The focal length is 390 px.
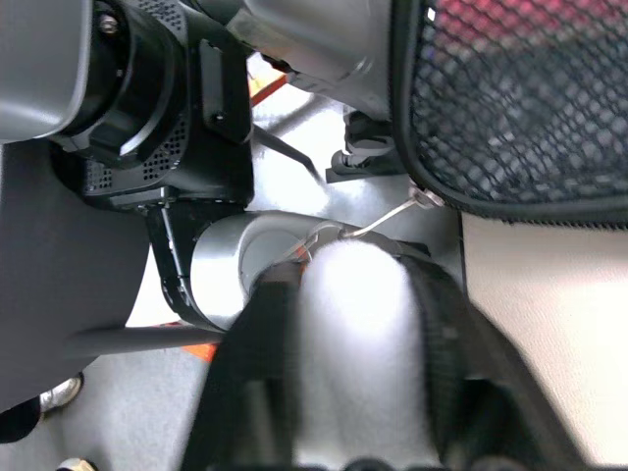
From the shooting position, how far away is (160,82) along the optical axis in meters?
0.187

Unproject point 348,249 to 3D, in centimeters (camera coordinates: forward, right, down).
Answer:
(8.9, 0.9, 0.3)

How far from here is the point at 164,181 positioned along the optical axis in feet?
0.692

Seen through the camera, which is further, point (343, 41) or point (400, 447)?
point (343, 41)

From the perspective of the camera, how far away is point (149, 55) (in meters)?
0.175

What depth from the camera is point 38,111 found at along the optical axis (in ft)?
0.448

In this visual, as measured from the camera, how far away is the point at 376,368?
0.237ft

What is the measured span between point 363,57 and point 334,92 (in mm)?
35

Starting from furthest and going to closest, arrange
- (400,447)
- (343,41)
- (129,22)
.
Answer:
(343,41)
(129,22)
(400,447)

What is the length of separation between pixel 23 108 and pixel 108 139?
50mm

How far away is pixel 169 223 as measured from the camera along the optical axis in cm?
23.7

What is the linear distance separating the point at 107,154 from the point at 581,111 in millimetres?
202

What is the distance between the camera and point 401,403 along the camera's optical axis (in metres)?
0.070

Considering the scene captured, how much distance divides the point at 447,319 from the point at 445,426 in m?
0.019

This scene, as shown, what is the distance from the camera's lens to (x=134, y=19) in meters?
0.168

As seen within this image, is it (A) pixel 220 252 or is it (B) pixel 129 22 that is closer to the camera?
(B) pixel 129 22

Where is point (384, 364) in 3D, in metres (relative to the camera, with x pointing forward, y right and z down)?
(0.072, 0.014, 0.024)

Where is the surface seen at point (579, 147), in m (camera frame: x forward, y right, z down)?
(0.127, 0.089, -0.029)

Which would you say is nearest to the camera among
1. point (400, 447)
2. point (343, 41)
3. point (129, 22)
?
point (400, 447)

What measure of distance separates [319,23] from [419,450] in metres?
0.215

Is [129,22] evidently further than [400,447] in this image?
Yes

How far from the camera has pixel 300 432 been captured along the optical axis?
7.2 cm

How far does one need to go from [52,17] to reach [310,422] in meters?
0.150
